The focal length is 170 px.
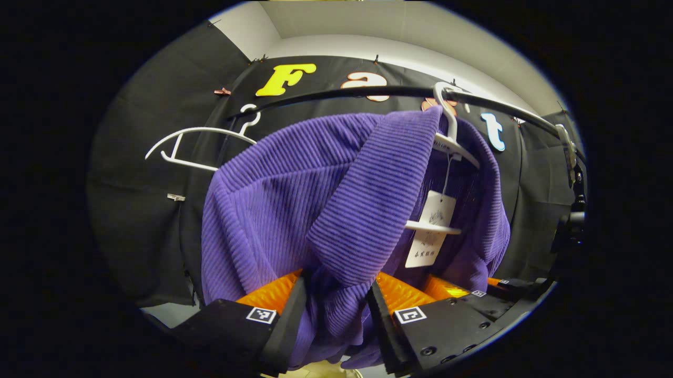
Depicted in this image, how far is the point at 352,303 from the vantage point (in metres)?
0.090

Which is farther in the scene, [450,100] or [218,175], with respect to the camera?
[450,100]

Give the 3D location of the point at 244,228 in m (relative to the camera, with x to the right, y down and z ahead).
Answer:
(-0.066, 0.031, 0.107)

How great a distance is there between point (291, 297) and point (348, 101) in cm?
82.8

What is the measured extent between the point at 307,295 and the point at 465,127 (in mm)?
235

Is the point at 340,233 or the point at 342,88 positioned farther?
the point at 342,88

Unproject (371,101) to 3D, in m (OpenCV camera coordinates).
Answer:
(0.166, -0.482, 0.675)

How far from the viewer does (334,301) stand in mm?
95

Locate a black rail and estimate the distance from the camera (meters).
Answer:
(336, 94), 0.207 meters

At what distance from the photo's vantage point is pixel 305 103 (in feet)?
2.312

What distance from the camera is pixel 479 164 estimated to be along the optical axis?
13.1cm

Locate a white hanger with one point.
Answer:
[452, 142]

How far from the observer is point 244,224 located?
0.351 ft

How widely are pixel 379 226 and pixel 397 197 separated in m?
0.020

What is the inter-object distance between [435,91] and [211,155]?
981 millimetres

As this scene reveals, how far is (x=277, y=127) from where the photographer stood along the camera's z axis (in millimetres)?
705

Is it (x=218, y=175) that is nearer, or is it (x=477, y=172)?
(x=218, y=175)

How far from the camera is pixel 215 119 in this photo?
69.8 cm

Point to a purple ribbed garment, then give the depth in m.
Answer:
[294, 199], 0.113 m

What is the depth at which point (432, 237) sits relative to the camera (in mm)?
141
